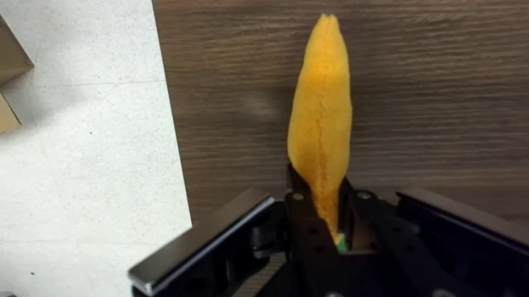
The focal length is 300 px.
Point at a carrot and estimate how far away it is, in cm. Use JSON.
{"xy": [321, 111], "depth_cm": 13.8}
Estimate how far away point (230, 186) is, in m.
0.197
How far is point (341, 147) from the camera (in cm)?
14.1
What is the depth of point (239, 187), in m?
0.196
